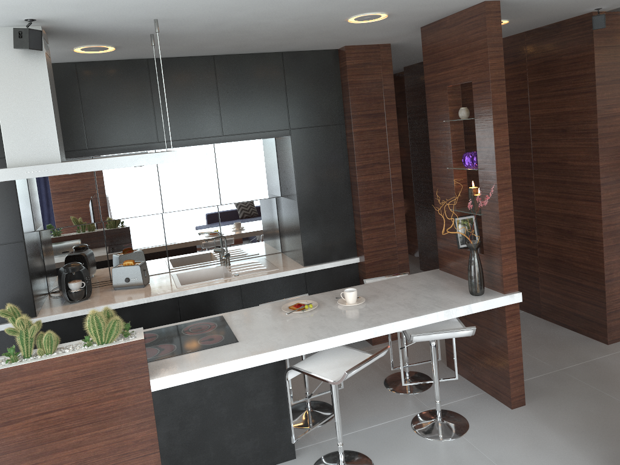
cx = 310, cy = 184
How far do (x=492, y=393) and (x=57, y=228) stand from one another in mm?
3495

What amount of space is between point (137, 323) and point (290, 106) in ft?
6.81

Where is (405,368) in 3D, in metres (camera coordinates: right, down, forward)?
(0.69, 1.33, 3.89)

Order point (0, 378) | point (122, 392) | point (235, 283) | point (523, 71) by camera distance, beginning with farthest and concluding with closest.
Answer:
1. point (523, 71)
2. point (235, 283)
3. point (122, 392)
4. point (0, 378)

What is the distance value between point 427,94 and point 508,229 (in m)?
1.15

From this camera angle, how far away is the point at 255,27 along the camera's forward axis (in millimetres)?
3271

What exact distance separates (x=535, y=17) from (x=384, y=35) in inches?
43.5

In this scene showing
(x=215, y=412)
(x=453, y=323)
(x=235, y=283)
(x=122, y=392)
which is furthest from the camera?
(x=235, y=283)

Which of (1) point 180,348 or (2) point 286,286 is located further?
(2) point 286,286

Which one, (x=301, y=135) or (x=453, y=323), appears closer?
(x=453, y=323)

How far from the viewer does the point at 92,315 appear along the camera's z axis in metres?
2.57

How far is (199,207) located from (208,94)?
1050mm

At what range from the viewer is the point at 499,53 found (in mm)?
3218

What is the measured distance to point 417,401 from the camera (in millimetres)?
3629

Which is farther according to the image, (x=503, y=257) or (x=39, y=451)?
(x=503, y=257)

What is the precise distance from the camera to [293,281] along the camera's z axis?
177 inches

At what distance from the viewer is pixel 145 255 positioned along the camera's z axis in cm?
473

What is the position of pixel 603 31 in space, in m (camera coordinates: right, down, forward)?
(2.18, -1.14, 3.97)

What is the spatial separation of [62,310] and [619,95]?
4481 mm

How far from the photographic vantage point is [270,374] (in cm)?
305

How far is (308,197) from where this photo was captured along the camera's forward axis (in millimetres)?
4487

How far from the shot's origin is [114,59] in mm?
3914

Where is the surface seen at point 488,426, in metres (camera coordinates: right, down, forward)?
(1.09, 1.47, 3.26)
